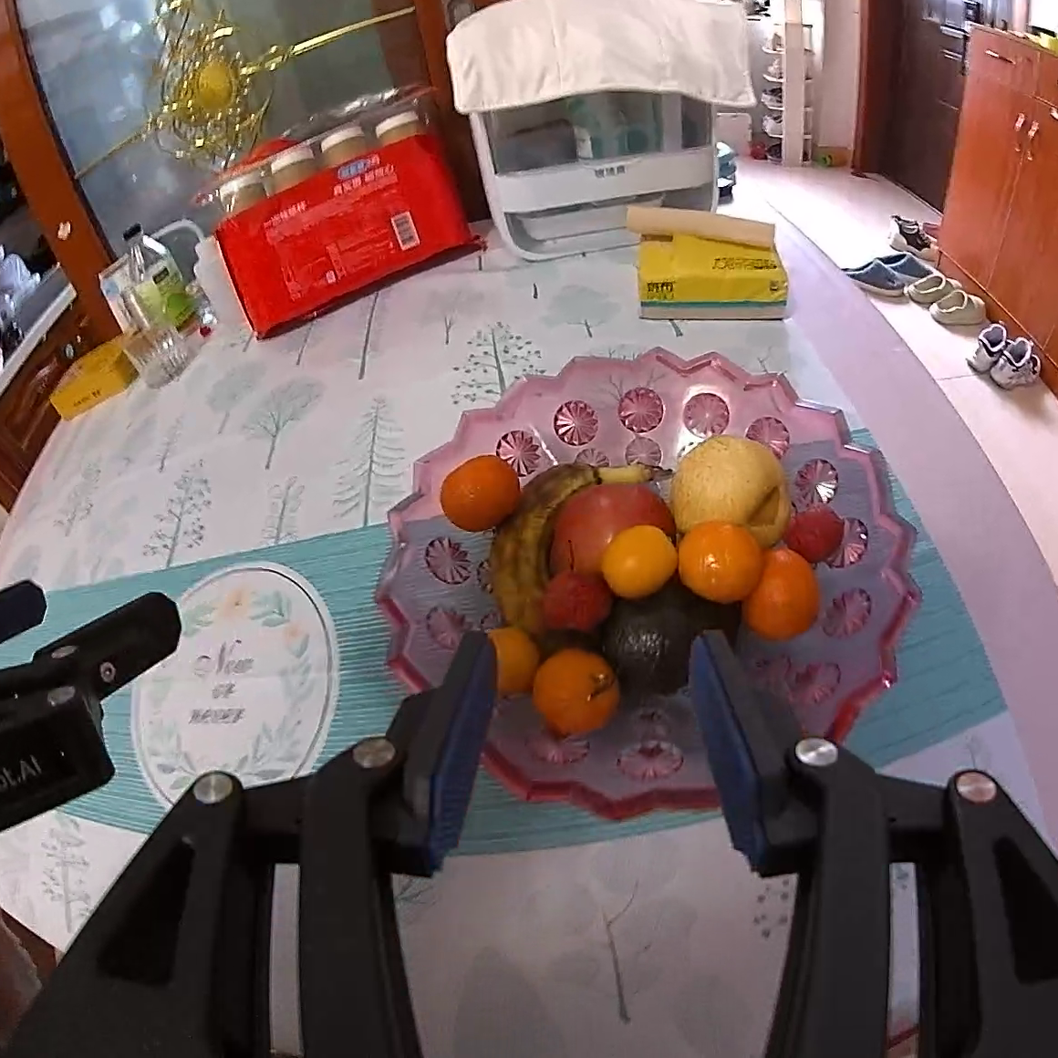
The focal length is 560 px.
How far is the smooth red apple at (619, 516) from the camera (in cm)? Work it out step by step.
Actual span: about 6.4 cm
Edge pixels: (551, 550), (660, 497)
Span in the image = sqrt((660 - 551)^2 + (550 - 497)^2) = 121 px
Depth = focal length * actual span / span in the image = 560 * 6.4 / 121 = 29.6 cm
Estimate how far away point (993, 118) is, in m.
1.160
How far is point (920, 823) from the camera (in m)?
0.063
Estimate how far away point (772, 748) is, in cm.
8.0
